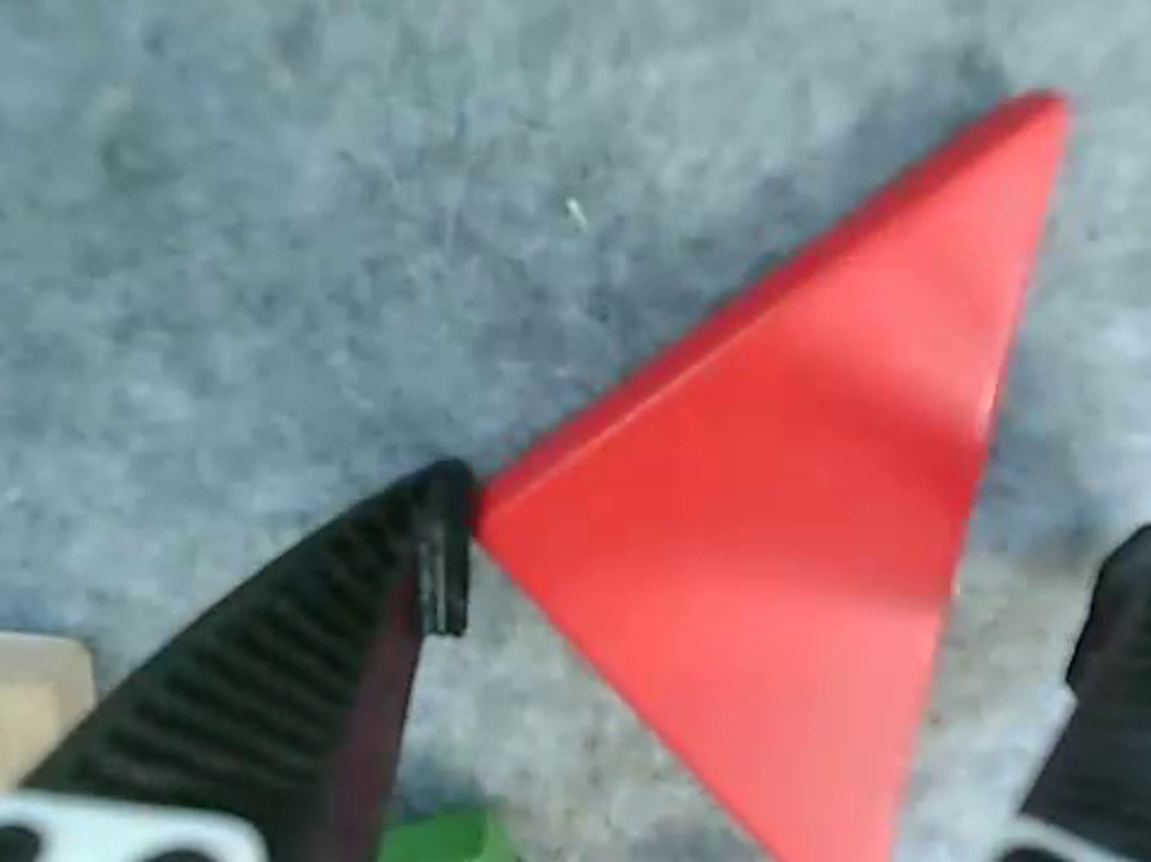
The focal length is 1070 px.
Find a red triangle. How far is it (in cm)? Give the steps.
Pixel: (741, 528)
Edges: (603, 401), (972, 491)
Size in the image = √((972 − 603)² + (491 − 401)²) = 380 px
Physical size ≈ 3.8 cm
Distance = focal length × physical size ÷ size in the image = 1070 × 3.8 ÷ 380 = 10.7 cm
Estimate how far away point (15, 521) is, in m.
0.122
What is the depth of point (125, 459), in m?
0.119
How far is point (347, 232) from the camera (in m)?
0.111
